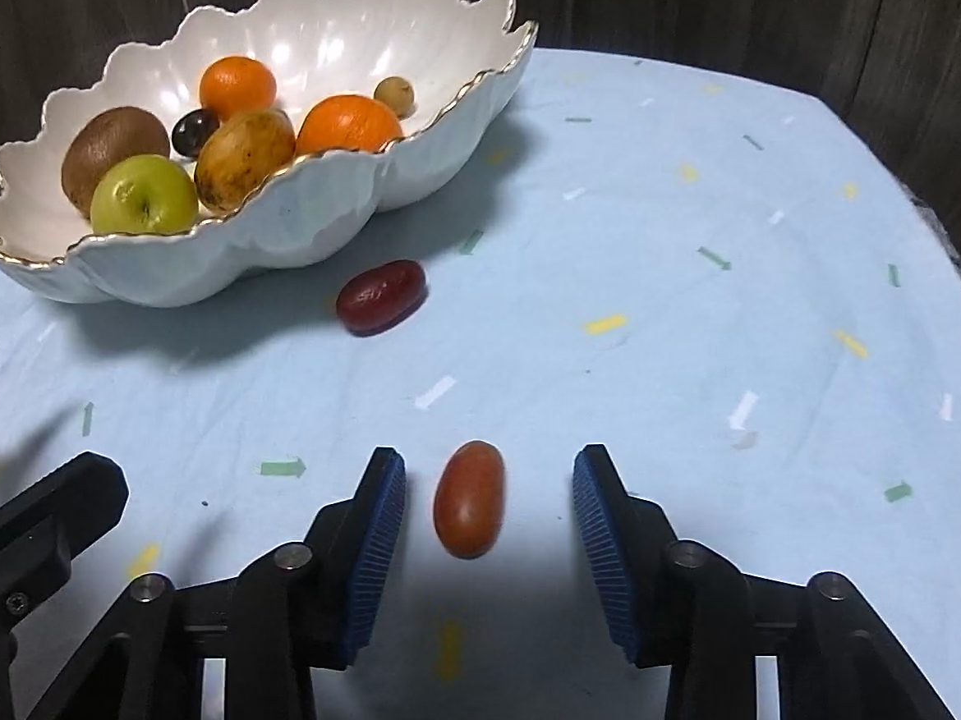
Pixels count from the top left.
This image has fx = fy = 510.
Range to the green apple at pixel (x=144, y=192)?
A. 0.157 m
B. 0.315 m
A.
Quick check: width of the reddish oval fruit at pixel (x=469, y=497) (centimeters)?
1.7 cm.
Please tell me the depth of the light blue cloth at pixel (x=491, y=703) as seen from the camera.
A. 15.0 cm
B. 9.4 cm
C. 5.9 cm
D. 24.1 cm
B.
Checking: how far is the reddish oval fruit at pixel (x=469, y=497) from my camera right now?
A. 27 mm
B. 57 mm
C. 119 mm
C.
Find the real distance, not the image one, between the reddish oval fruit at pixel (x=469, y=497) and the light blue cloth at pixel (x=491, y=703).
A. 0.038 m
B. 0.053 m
B.
